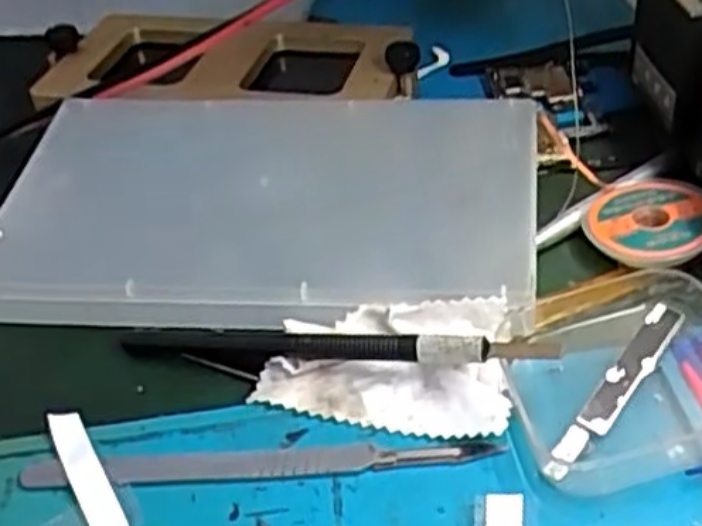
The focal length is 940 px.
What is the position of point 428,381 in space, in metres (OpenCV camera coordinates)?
(0.022, 0.034, 0.271)

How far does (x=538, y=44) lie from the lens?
0.411 meters

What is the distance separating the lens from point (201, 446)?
26.6cm

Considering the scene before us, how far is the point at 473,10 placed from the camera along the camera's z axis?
0.458 m

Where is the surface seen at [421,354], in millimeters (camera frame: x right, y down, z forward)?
(20, 26, 266)

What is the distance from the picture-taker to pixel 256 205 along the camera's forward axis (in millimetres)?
321

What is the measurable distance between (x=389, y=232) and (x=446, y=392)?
0.067m

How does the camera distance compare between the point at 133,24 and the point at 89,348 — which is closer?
the point at 89,348

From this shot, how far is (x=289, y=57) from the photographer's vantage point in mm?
424

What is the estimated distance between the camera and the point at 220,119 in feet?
1.151

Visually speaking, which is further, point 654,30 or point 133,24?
point 133,24

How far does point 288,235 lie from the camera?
0.313 metres

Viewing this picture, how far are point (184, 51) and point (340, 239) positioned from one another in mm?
99

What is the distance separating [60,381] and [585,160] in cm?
20.2

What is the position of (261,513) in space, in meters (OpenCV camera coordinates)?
(-0.023, 0.065, 0.245)

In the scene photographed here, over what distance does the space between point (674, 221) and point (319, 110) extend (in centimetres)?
13.6

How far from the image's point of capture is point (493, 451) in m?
0.251

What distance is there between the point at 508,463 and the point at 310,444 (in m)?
0.055

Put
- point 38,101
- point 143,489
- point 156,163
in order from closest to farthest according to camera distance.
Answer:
point 143,489
point 156,163
point 38,101

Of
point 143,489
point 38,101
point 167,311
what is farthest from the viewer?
point 38,101

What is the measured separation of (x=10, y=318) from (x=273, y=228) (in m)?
0.092

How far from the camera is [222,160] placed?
333 mm

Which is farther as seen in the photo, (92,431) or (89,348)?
(89,348)
